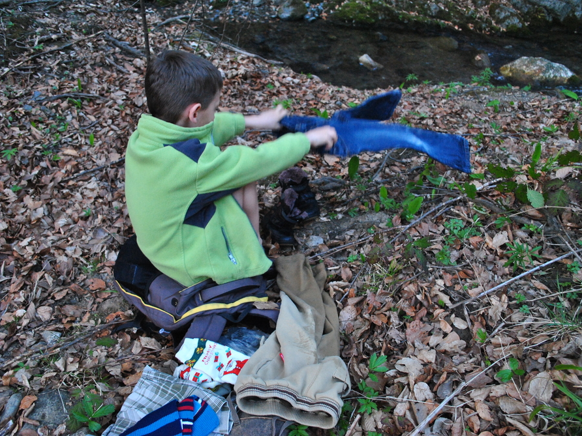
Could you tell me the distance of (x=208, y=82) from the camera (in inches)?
97.9

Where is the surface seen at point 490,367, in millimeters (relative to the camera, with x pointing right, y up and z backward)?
(1102, -823, -2145)

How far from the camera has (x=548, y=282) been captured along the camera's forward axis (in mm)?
2459

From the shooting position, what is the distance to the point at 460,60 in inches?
335

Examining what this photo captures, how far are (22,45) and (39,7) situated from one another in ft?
4.34

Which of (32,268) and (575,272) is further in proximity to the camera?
(32,268)

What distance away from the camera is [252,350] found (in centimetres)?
244

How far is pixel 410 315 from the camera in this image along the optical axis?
8.31ft

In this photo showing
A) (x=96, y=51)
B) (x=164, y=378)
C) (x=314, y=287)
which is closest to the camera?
(x=164, y=378)

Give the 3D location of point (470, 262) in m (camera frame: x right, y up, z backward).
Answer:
(1.26, -0.32, -2.73)

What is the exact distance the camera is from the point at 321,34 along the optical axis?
9167 mm

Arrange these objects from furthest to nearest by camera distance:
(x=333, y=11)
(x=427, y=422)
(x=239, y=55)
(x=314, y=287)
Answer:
(x=333, y=11)
(x=239, y=55)
(x=314, y=287)
(x=427, y=422)

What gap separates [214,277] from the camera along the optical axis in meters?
2.54

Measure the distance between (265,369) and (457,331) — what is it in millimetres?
1196

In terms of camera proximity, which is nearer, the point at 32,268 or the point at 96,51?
the point at 32,268

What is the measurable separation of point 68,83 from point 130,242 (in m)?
3.06

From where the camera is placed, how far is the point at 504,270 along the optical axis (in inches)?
103

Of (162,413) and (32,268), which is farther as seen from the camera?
(32,268)

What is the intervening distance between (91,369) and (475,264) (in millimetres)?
2672

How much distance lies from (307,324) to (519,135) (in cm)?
309

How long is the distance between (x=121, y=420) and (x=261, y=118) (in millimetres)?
2256

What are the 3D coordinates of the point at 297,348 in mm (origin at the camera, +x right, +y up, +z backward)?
(37, -771, -2297)

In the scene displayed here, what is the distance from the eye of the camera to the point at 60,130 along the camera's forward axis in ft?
14.3
